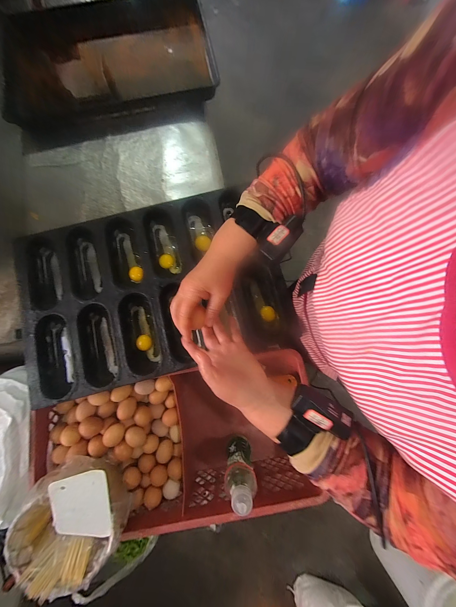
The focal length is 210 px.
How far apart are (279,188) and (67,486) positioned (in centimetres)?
60.3

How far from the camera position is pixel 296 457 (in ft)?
0.84

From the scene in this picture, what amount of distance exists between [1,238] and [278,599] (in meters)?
1.83

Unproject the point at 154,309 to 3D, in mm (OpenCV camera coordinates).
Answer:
(-168, 14, 474)

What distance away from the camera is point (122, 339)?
0.46m

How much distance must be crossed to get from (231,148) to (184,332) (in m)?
2.21

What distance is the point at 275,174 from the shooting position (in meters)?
0.28

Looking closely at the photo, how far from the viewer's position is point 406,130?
17.4cm

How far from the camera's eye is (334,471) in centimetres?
23.6

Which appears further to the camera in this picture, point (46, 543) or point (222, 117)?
point (222, 117)

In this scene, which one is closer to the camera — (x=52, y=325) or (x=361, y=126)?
(x=361, y=126)

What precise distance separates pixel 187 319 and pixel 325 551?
61.66 inches

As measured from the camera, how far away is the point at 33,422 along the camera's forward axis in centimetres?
50.2

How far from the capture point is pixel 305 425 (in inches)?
10.18

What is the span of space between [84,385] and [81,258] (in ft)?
1.02

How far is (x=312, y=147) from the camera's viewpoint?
0.859 feet

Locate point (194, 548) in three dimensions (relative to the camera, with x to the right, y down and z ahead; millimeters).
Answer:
(-169, 1258, 1056)

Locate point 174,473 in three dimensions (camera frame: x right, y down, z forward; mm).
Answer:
(-135, 428, 519)

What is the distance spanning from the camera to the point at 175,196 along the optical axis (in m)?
0.56

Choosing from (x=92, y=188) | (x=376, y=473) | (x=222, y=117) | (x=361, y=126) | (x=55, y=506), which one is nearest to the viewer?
(x=361, y=126)

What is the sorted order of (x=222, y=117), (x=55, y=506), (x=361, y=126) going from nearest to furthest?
(x=361, y=126) < (x=55, y=506) < (x=222, y=117)

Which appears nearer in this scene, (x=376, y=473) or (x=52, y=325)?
(x=376, y=473)

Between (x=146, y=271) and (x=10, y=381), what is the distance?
49.0 centimetres
